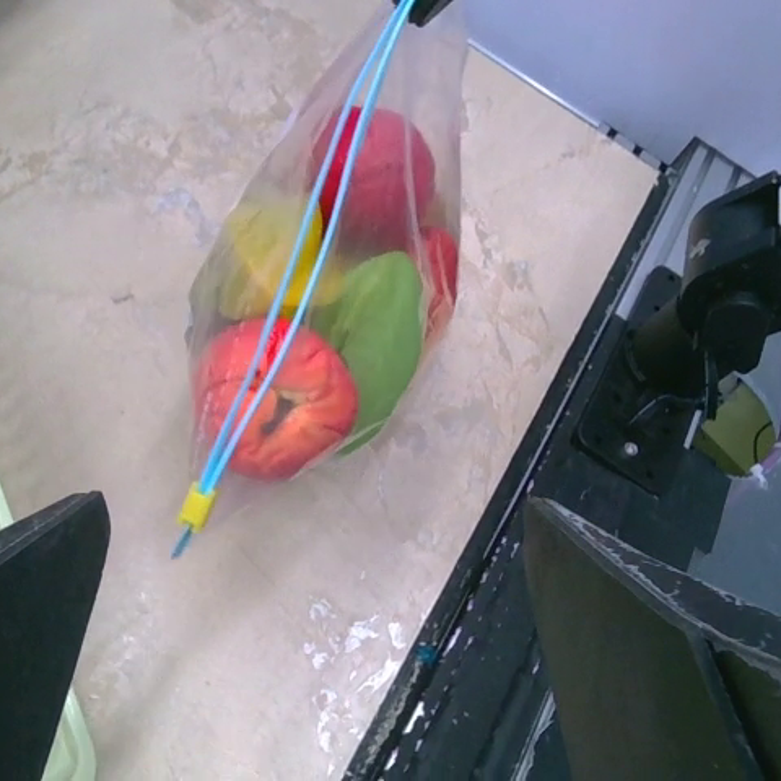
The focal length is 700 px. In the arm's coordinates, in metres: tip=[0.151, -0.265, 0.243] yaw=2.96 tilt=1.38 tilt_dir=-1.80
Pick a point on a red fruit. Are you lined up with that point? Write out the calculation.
Red fruit: pixel (296, 430)
Going straight down, the gripper lands at: (211, 681)
Offset right in the picture: about 0.013 m
Offset up in the picture: about 0.071 m
Picture right, in the arm's axes = (cos(yaw), sin(yaw)) = (cos(2.96), sin(2.96)) = (-0.984, 0.181)
Picture up, in the arm's axes = (-sin(yaw), cos(yaw)) = (-0.181, -0.984)
Move = offset right * picture right + offset up * picture up = 0.013 * (-0.984, 0.181) + 0.071 * (-0.181, -0.984) = (-0.026, -0.068) m
Target = tip + move = (0.151, -0.265) + (-0.026, -0.068) = (0.125, -0.333) m
Length of the move = sqrt((-0.026)^2 + (-0.068)^2) = 0.073 m
Lined up (within 0.02 m)? 0.073 >= 0.02, so no
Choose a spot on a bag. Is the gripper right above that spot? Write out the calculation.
Bag: pixel (340, 275)
Going straight down, the gripper lands at: (211, 681)
Offset right in the picture: about 0.025 m
Offset up in the picture: about 0.135 m
Picture right, in the arm's axes = (cos(yaw), sin(yaw)) = (cos(2.96), sin(2.96)) = (-0.984, 0.181)
Picture up, in the arm's axes = (-sin(yaw), cos(yaw)) = (-0.181, -0.984)
Move = offset right * picture right + offset up * picture up = 0.025 * (-0.984, 0.181) + 0.135 * (-0.181, -0.984) = (-0.049, -0.128) m
Target = tip + move = (0.151, -0.265) + (-0.049, -0.128) = (0.102, -0.393) m
Length of the move = sqrt((-0.049)^2 + (-0.128)^2) = 0.137 m
Lined up (within 0.02 m)? 0.137 >= 0.02, so no
